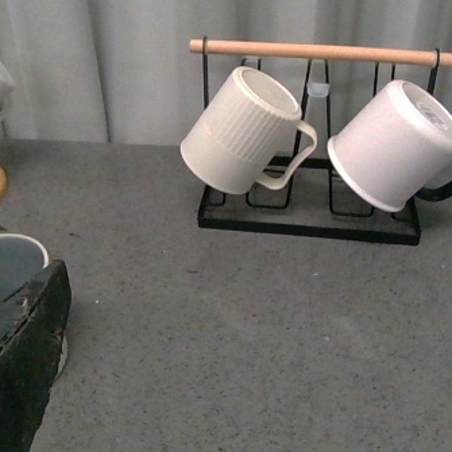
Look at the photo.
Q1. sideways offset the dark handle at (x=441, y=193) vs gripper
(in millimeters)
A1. 185 millimeters to the right

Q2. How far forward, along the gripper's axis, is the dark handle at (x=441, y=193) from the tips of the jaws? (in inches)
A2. about 13.6 inches

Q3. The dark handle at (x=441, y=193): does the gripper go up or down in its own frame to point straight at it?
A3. down

